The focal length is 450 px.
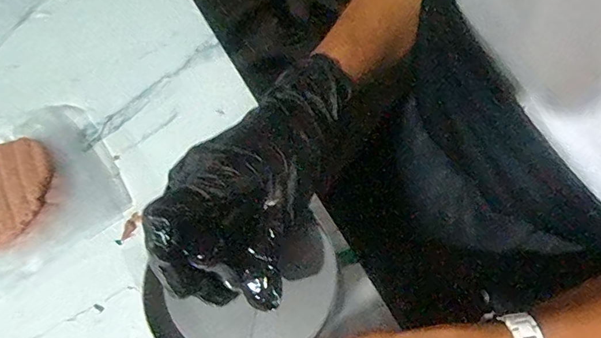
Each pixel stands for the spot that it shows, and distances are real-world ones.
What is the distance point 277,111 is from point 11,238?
0.21m

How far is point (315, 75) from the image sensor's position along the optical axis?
276 millimetres

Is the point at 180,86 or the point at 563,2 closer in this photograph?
the point at 563,2

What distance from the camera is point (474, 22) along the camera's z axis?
0.24 meters

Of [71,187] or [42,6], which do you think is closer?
[71,187]

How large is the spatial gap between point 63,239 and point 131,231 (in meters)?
0.05

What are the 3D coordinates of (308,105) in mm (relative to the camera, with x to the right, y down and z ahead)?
(6, -37, 269)

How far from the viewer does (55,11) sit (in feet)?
1.49

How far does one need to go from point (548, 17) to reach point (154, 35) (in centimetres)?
33.3

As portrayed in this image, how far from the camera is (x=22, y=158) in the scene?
1.154ft

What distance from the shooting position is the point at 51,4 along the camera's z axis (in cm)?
45.6

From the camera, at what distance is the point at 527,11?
21.3 centimetres

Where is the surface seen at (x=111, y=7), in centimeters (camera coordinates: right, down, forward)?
(-17.4, -14.9, 44.9)

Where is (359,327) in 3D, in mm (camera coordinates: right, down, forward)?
(38, 101, 277)

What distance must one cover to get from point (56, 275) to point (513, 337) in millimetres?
302

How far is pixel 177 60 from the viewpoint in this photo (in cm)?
41.2

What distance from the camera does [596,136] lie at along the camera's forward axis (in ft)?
0.68

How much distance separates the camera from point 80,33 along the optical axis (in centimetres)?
43.8

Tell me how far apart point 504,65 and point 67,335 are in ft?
1.05

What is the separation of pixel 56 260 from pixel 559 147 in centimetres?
33.3

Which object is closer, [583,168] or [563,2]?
[563,2]

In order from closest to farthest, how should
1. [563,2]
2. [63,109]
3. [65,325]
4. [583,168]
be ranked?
1. [563,2]
2. [583,168]
3. [65,325]
4. [63,109]

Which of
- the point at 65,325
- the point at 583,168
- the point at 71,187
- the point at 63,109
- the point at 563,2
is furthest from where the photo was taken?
the point at 63,109
